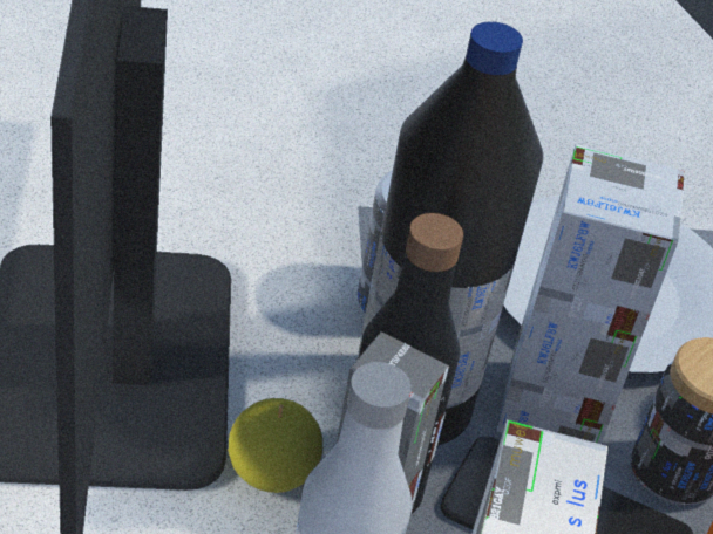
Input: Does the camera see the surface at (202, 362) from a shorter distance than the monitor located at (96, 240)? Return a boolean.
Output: False
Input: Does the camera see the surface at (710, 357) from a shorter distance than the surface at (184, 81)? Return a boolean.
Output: True
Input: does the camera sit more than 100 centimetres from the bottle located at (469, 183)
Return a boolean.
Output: False
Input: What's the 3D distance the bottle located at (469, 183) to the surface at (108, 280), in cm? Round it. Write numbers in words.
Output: Twenty-three centimetres.
